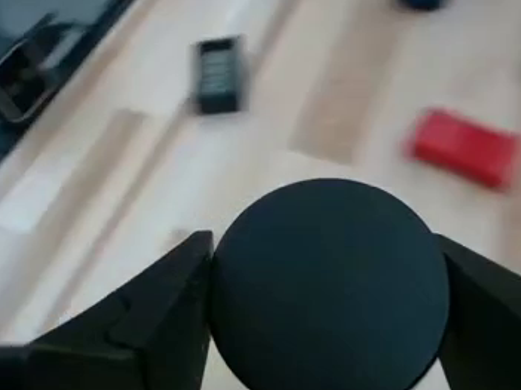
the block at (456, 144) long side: 5.9 centimeters
